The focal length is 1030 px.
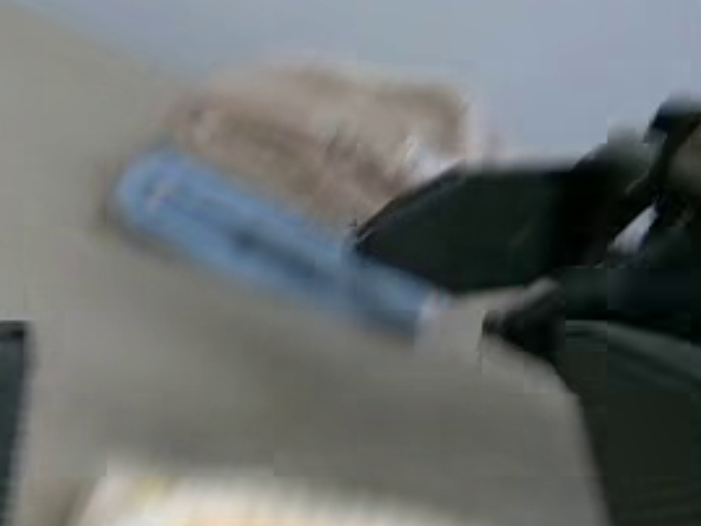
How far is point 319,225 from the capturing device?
43.3 centimetres

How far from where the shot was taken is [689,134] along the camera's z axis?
24.4cm

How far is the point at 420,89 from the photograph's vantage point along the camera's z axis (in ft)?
1.65

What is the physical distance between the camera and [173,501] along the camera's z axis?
260mm

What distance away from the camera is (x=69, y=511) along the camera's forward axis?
0.26m

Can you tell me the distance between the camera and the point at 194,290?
42.8cm

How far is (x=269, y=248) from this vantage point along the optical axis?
440 millimetres

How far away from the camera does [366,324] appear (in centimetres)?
45.5

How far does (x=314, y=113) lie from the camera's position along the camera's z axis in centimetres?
43.7
